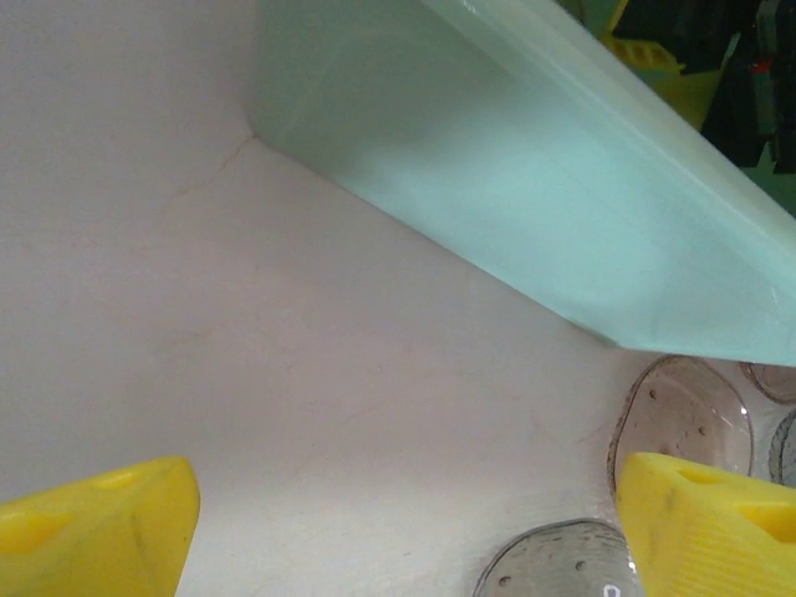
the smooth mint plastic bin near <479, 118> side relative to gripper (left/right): Right
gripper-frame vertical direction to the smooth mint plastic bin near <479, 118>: Up
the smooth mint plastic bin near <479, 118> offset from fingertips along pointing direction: 8.7 centimeters
